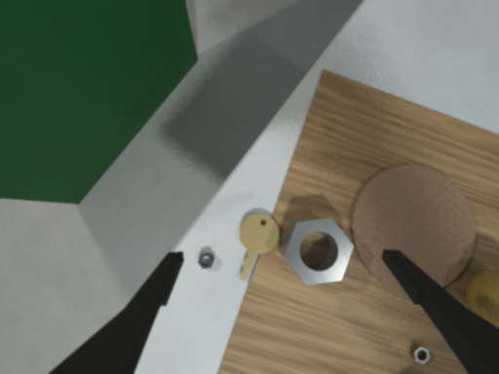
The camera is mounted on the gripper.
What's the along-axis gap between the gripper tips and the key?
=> 0.070 meters
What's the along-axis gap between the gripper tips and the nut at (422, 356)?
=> 0.044 meters
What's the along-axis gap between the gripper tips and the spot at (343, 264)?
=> 0.052 meters
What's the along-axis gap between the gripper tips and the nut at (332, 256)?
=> 0.060 meters
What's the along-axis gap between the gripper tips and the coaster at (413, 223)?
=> 0.081 meters
